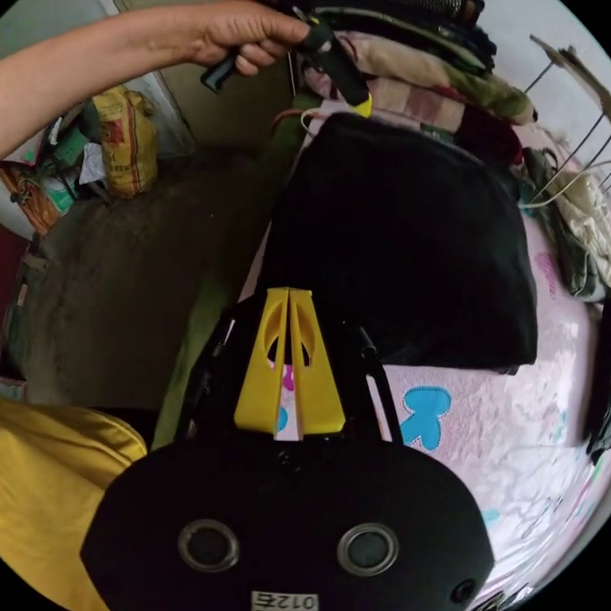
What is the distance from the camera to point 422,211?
0.701ft

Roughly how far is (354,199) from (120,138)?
1670mm

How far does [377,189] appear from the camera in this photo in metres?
0.218

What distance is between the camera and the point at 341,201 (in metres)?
0.217

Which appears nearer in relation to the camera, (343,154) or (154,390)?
(343,154)

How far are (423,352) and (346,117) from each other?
0.310 metres

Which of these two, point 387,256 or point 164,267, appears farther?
point 164,267

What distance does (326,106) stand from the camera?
403 mm

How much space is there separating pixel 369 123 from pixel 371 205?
14.7cm

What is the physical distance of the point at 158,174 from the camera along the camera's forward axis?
134.7 centimetres

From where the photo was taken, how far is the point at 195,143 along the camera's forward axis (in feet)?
4.383

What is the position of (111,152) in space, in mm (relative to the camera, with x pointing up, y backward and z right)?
(1013, -899, -1297)

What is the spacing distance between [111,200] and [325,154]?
6.647 feet

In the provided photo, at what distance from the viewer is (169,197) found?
130.0 centimetres

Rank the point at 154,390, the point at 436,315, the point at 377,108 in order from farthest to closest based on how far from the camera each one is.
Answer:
1. the point at 154,390
2. the point at 377,108
3. the point at 436,315

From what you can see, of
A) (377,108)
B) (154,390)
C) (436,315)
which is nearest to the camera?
(436,315)

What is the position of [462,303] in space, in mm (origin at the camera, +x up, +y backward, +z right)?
(-1, -200, 162)

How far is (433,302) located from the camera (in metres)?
0.200

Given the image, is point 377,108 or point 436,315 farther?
point 377,108

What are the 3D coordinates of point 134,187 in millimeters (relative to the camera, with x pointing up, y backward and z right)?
(853, -1183, -1254)

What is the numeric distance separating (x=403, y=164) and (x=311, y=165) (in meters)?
0.115

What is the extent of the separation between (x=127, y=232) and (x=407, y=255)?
71.36 inches

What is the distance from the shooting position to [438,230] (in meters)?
0.211
